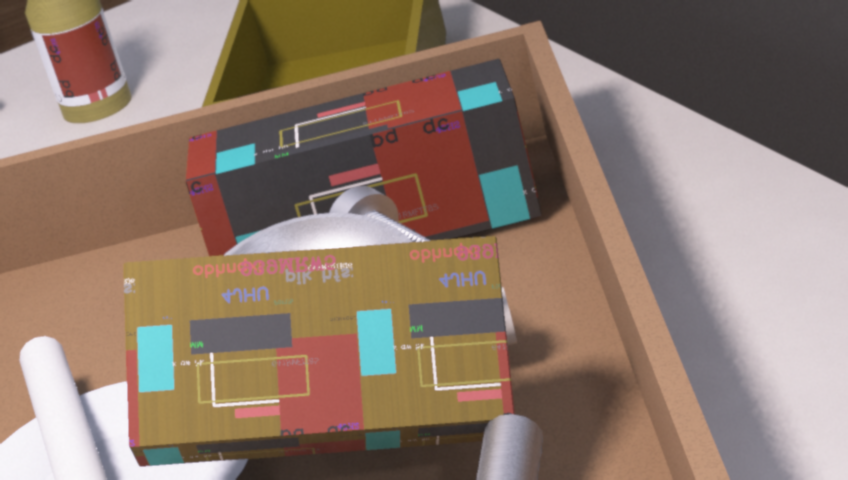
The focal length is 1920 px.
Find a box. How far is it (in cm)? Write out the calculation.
Location: (381, 144)
Endpoints: (197, 219), (523, 135)
Size in the image = √((523 − 197)² + (219 − 135)²) = 337 px
True size ≈ 19.4 cm
Distance from the camera = focal length × true size ÷ size in the image = 1920 × 19.4 ÷ 337 = 110.5 cm
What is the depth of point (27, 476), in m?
1.004
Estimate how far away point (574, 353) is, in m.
1.000
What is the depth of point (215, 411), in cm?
87.2
